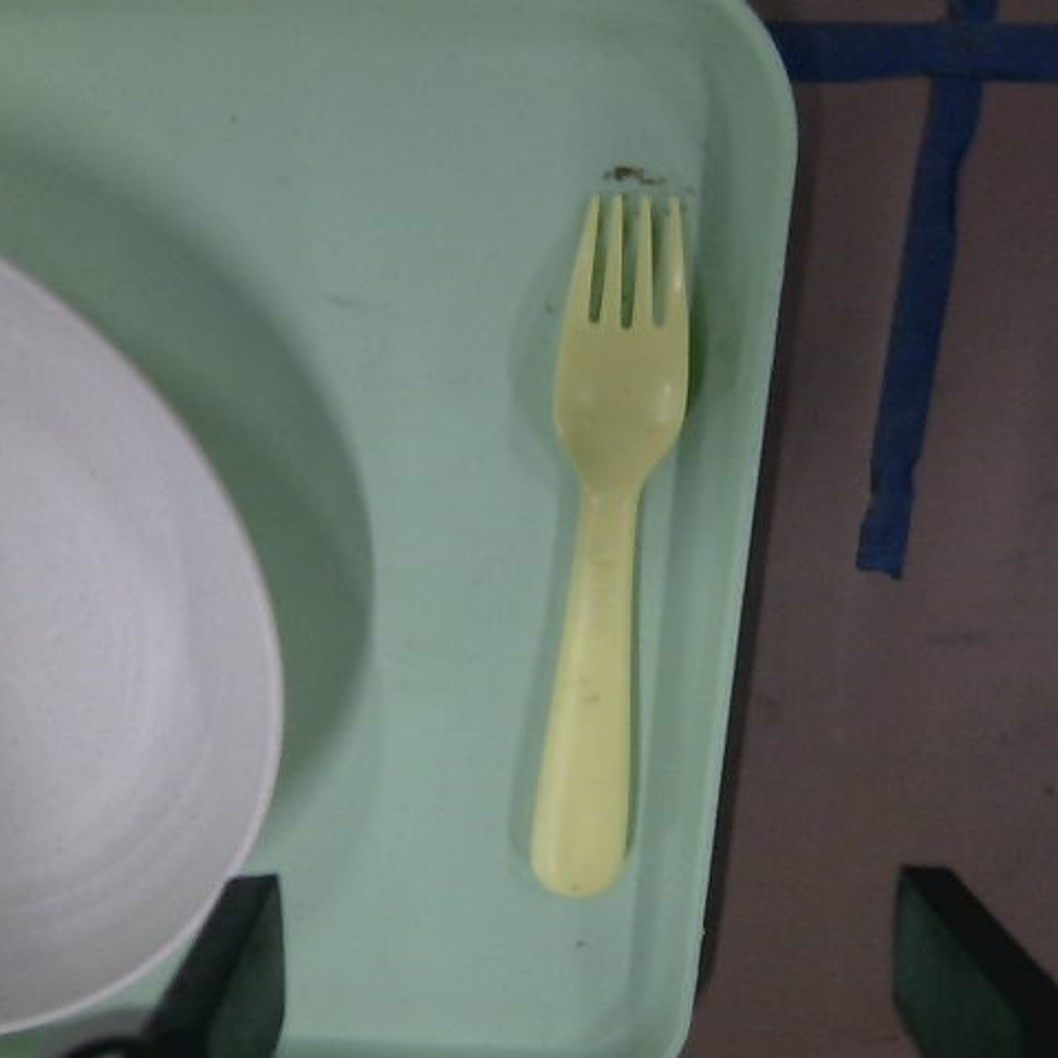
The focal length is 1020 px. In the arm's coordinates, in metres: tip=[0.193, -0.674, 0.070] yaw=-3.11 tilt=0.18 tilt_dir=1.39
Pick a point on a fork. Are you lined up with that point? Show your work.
Fork: at (622, 369)
Going straight down, the gripper lands at: (574, 703)
Offset right in the image ≈ 0.010 m
Offset up in the image ≈ 0.075 m
Image right, in the arm's axes = (cos(yaw), sin(yaw)) = (cos(-3.11), sin(-3.11)) = (-1.000, -0.032)
Image up, in the arm's axes = (-sin(yaw), cos(yaw)) = (0.032, -1.000)
Move = offset right · image right + offset up · image up = 0.010 · (-1.000, -0.032) + 0.075 · (0.032, -1.000) = (-0.008, -0.075) m
Target = tip + move = (0.193, -0.674) + (-0.008, -0.075) = (0.185, -0.749) m
Length of the move = √((-0.008)² + (-0.075)²) = 0.075 m
Lined up (within 0.02 m)? 0.075 ≥ 0.02, so no
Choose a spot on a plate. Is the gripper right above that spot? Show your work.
Plate: at (40, 611)
Going straight down, the gripper lands at: (574, 703)
Offset right in the image ≈ -0.118 m
Offset up in the image ≈ 0.023 m
Image right, in the arm's axes = (cos(yaw), sin(yaw)) = (cos(-3.11), sin(-3.11)) = (-1.000, -0.032)
Image up, in the arm's axes = (-sin(yaw), cos(yaw)) = (0.032, -1.000)
Move = offset right · image right + offset up · image up = -0.118 · (-1.000, -0.032) + 0.023 · (0.032, -1.000) = (0.119, -0.019) m
Target = tip + move = (0.193, -0.674) + (0.119, -0.019) = (0.312, -0.693) m
Length of the move = √(0.119² + (-0.019)²) = 0.121 m
Lined up (within 0.02 m)? 0.121 ≥ 0.02, so no
